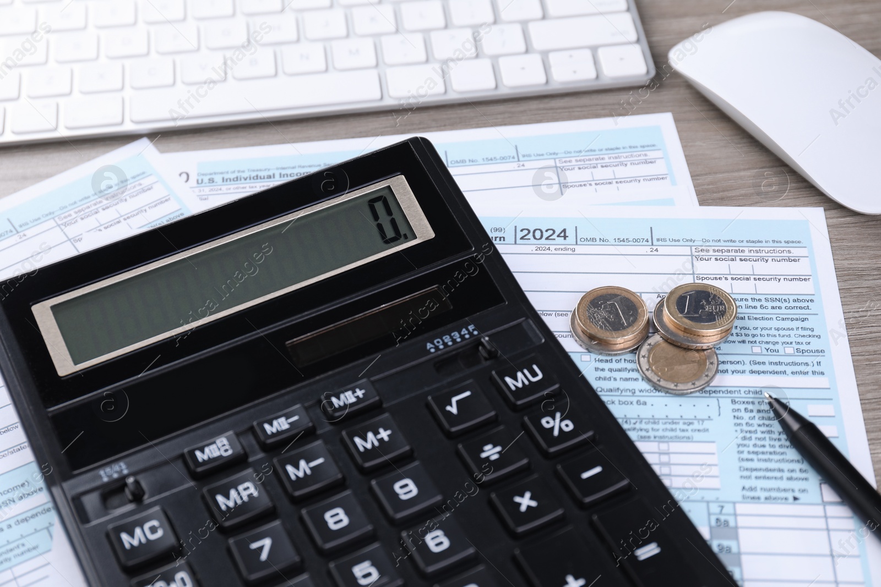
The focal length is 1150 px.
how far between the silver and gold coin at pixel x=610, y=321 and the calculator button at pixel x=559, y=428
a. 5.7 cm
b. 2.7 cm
a
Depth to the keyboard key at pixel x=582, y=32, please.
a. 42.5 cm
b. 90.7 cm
a
